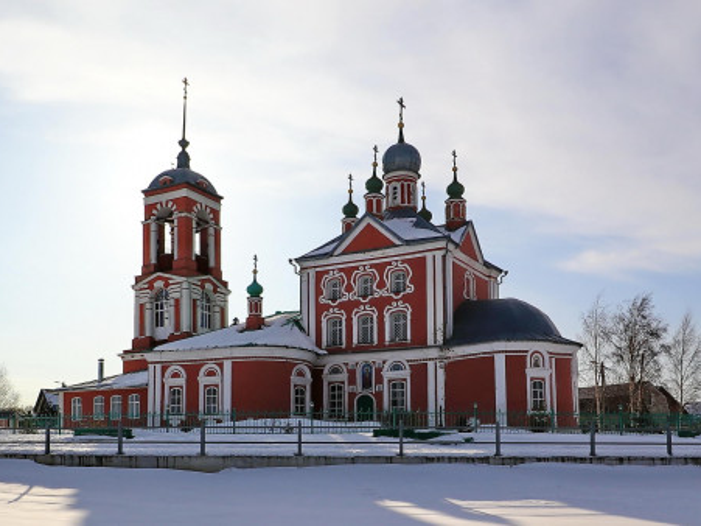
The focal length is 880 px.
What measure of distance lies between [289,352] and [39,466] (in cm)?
2142

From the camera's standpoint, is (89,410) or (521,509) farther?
(89,410)

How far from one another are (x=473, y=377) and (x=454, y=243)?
632 centimetres

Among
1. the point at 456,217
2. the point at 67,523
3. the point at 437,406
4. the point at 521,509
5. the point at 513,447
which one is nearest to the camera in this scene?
the point at 67,523

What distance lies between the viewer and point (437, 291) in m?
38.4

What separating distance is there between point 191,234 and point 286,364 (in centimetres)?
1331

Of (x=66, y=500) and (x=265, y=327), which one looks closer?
(x=66, y=500)

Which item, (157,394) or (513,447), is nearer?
(513,447)

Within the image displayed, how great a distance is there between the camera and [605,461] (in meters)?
17.6

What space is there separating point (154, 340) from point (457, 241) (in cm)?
1887

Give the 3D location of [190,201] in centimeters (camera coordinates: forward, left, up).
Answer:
(4914, 903, 346)

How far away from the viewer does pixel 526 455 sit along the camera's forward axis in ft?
59.2

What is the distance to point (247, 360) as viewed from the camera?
1509 inches

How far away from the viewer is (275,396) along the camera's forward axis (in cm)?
3825

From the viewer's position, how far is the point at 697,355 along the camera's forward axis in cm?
4755

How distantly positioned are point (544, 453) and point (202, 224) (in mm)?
34492

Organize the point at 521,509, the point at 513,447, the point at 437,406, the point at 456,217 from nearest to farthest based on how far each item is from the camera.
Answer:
the point at 521,509, the point at 513,447, the point at 437,406, the point at 456,217

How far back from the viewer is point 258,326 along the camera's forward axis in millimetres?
41432

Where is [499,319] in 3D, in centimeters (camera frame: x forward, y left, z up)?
(3738, -631, -240)

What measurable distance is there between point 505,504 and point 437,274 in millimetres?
26289

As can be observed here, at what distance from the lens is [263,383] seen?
125 ft

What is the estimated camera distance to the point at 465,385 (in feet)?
121

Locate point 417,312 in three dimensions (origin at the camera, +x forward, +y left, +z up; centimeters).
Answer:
(3885, -295, -216)
